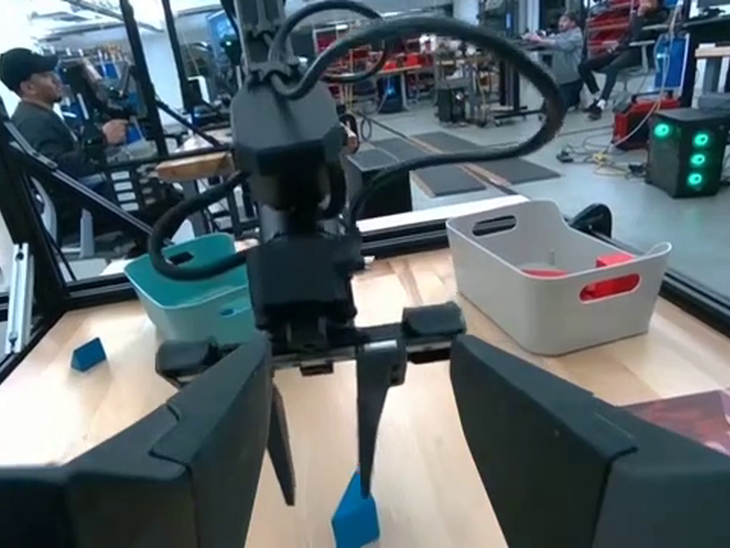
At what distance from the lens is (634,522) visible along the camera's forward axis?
0.06m

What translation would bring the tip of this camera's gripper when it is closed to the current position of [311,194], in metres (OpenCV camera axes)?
(-0.030, -0.061, 0.154)

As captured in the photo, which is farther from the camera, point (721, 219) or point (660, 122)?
point (660, 122)

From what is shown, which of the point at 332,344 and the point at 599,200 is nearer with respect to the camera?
the point at 332,344

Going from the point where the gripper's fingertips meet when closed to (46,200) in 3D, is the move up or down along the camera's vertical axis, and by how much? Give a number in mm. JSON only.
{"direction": "up", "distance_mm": 122}

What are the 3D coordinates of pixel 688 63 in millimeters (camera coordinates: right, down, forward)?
(2262, -1482, 3630)

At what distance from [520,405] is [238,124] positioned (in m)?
0.22

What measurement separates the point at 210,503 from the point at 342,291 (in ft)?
0.71

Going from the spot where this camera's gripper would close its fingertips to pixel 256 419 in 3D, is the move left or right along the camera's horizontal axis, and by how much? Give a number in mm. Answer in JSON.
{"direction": "left", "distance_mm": 20}

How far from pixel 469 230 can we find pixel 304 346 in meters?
0.36

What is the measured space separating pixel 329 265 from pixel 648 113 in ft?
14.40

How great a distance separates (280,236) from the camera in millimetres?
279

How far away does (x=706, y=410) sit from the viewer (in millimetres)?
368

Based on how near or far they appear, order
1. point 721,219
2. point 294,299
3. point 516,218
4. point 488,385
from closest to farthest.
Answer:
point 488,385 < point 294,299 < point 516,218 < point 721,219

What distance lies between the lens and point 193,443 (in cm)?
5.9

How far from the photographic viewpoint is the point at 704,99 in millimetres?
3360

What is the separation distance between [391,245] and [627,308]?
0.33 metres

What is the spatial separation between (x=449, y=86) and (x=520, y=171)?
1755 mm

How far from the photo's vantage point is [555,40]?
201.52 inches

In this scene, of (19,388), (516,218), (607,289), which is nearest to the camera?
(607,289)

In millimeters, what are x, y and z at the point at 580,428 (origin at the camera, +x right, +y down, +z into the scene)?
(28, 20, 67)

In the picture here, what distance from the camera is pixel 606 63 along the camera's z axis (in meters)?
5.01

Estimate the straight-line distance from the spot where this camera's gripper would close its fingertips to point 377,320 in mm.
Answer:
441

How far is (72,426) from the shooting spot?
0.43 m

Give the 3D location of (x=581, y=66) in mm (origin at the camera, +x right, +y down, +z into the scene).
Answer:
(2158, -2082, 5087)

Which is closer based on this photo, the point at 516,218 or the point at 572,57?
the point at 516,218

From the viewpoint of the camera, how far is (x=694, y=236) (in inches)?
103.95
